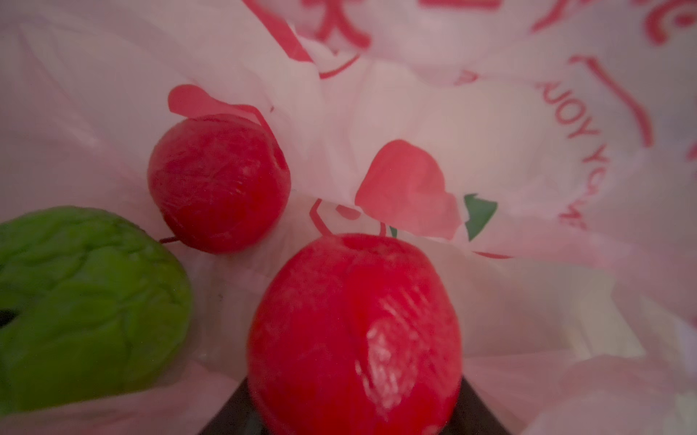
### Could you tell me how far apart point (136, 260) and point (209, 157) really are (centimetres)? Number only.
4.3

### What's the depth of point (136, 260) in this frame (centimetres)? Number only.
8.6

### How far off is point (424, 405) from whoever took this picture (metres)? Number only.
0.056

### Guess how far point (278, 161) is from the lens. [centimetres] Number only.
11.9

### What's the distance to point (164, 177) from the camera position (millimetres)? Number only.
99

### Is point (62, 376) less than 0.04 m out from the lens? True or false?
False.

